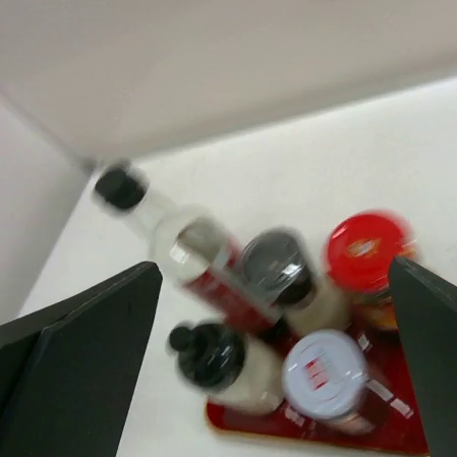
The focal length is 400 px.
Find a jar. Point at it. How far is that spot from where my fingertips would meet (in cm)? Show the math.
Where the fingertips would meet: at (273, 268), depth ≈ 14.9 cm
Jar: at (331, 386), depth ≈ 28.8 cm
Ahead = object depth - fingertip depth = 28.8 - 14.9 = 13.9 cm
Right of the fingertips ≈ 3.7 cm
Down from the fingertips ≈ 10.3 cm
Distance = √(ahead² + right² + down²) = √(13.9² + 3.7² + 10.3²) = 17.7 cm
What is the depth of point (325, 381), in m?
0.29
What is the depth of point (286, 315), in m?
0.37
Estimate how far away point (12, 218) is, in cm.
76.1
